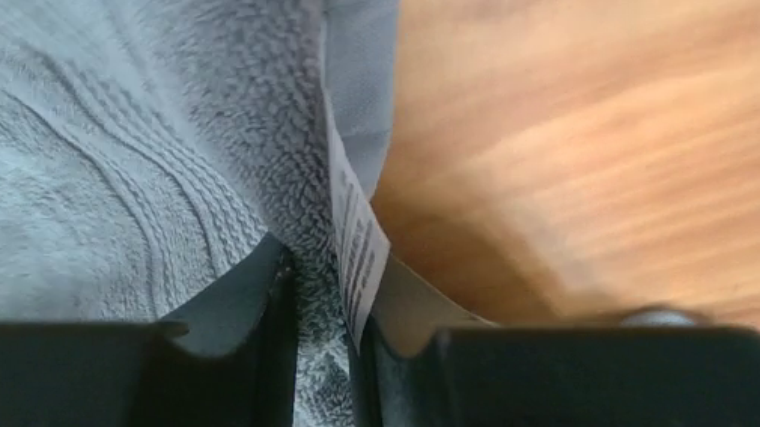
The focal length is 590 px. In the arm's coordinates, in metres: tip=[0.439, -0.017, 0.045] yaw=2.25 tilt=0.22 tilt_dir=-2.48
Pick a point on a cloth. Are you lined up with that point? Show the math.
Cloth: pixel (86, 99)
Where the gripper would land: (322, 156)
Error right in the image ≈ -0.063 m
Error up in the image ≈ 0.020 m
Image right, in the arm's axes = (cos(yaw), sin(yaw)) = (cos(2.25), sin(2.25)) = (-0.628, 0.778)
Image up, in the arm's axes = (-sin(yaw), cos(yaw)) = (-0.778, -0.628)
Move = error right × image right + error up × image up = -0.063 × (-0.628, 0.778) + 0.020 × (-0.778, -0.628) = (0.024, -0.062) m
New position = tip + move = (0.439, -0.017) + (0.024, -0.062) = (0.463, -0.079) m
Length of the move = √(0.024² + (-0.062)²) = 0.066 m
Lined up (within 0.02 m)? 0.066 ≥ 0.02, so no
